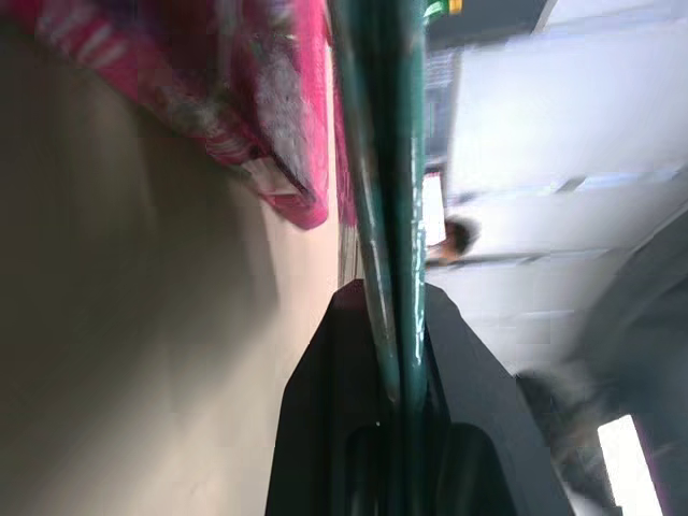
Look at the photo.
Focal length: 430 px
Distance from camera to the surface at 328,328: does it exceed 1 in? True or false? true
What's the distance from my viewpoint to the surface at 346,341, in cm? It's about 6.9 cm away.
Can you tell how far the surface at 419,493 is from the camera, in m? 0.062 m from the camera.
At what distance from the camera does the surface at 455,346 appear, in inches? 2.7 in or so.
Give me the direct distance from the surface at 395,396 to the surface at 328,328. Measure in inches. 0.6 in or so.
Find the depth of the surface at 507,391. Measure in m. Maybe 0.062 m.
